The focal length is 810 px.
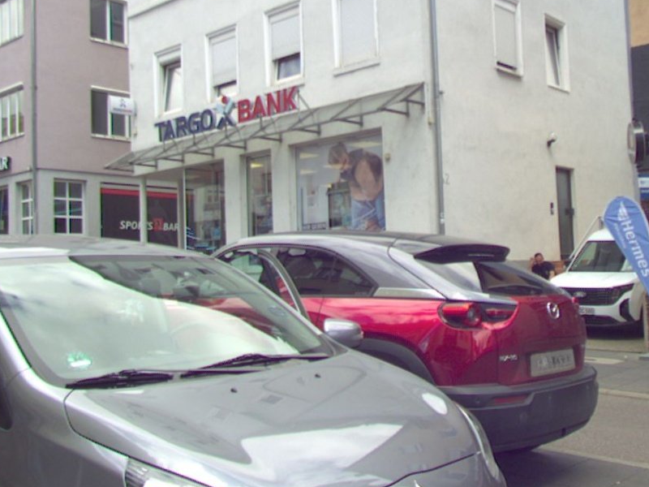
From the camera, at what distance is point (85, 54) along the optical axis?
83.9 feet

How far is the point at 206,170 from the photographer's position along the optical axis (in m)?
19.6

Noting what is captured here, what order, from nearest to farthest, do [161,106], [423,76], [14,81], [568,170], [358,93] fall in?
[423,76]
[358,93]
[568,170]
[161,106]
[14,81]

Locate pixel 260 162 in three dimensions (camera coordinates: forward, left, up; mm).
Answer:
(18703, 1481, 1824)

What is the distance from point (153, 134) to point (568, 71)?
10.1m

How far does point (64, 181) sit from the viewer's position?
2486cm

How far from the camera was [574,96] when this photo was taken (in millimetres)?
18809

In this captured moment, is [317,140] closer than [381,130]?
No

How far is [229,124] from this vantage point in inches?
713

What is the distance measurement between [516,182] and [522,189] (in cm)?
22

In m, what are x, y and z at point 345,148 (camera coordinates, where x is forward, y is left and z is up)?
(15.96, -0.42, 1.83)

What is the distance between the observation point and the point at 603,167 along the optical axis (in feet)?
64.7

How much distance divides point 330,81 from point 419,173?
113 inches

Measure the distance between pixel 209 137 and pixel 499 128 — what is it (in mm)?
6623

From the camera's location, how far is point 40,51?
24.5 meters

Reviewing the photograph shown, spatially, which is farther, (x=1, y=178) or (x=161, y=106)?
(x=1, y=178)

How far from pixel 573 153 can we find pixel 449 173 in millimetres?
5165

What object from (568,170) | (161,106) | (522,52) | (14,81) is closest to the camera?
(522,52)

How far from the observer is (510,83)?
16.7 m

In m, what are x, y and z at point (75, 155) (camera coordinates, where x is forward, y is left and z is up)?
(25.11, 7.63, 2.64)

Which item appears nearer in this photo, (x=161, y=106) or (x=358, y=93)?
(x=358, y=93)

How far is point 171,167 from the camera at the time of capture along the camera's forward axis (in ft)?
64.7

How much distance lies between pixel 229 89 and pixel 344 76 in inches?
151
